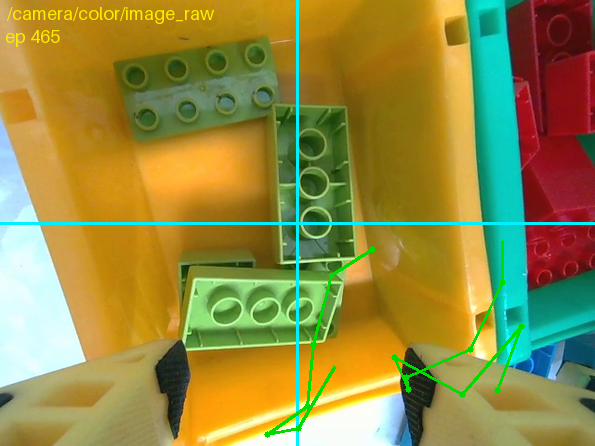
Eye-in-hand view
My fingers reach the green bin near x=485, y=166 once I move 5.7 cm right, 4.0 cm up and 3.6 cm forward.
